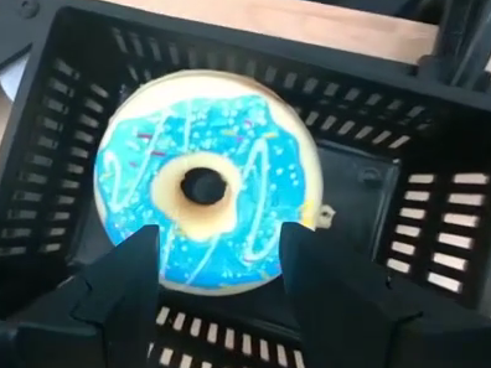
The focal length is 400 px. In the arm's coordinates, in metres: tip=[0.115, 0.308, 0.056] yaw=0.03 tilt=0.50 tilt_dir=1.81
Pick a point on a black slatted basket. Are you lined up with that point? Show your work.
Black slatted basket: at (433, 217)
Going straight down, the gripper lands at: (226, 239)
Gap right in the image: about 0.071 m
Gap up in the image: about 0.007 m
Image right, in the arm's axes = (cos(yaw), sin(yaw)) = (cos(0.03), sin(0.03)) = (1.000, 0.030)
Image up, in the arm's axes = (-sin(yaw), cos(yaw)) = (-0.030, 1.000)
Move = gap right * image right + gap up * image up = 0.071 * (1.000, 0.030) + 0.007 * (-0.030, 1.000) = (0.071, 0.009) m
Goal = tip + move = (0.115, 0.308) + (0.071, 0.009) = (0.186, 0.317) m
Distance to move = sqrt(0.071^2 + 0.009^2) = 0.072 m
Lined up (within 0.02 m)? 0.072 >= 0.02, so no
